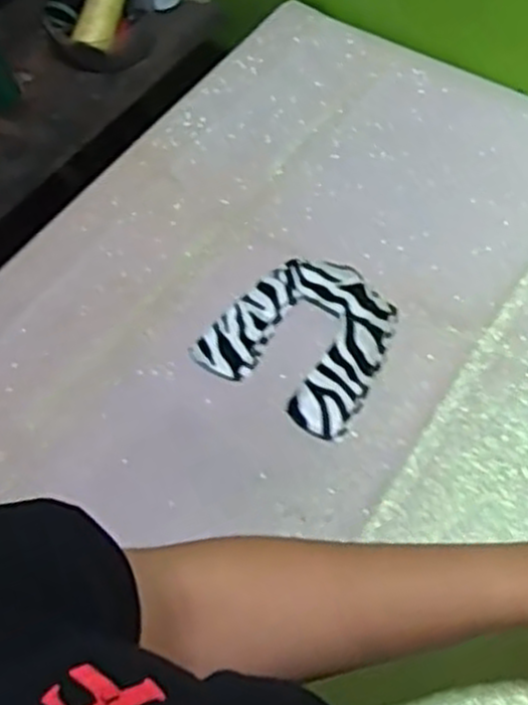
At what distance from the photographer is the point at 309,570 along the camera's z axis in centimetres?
40.1

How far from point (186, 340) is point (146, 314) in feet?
0.180

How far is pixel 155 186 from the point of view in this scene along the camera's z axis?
0.796 meters

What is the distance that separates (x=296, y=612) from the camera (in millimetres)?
393

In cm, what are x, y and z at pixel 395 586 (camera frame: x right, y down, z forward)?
(6.6, 11.1, 40.0)

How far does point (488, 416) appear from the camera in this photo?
0.633 metres

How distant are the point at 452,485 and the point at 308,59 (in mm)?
490

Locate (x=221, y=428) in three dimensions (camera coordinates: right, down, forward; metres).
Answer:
(-0.032, 0.059, 0.684)

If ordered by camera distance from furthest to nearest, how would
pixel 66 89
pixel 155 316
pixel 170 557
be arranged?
pixel 66 89 → pixel 155 316 → pixel 170 557

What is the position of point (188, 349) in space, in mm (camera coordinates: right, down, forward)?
(-62, -6, 710)

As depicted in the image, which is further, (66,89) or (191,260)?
(66,89)

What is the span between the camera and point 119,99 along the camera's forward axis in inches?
34.46

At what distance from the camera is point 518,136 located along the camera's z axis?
2.488ft

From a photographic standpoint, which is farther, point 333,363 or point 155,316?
point 155,316

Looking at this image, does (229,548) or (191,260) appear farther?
(191,260)

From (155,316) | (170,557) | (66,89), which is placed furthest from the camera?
(66,89)

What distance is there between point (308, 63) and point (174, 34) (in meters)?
0.190

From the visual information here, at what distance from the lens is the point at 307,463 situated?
2.126 ft

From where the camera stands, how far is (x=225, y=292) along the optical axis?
737mm

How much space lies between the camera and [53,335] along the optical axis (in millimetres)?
755

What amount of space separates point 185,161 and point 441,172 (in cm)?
25.7

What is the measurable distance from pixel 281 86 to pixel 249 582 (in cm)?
59.2

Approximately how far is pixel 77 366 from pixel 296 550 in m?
0.390
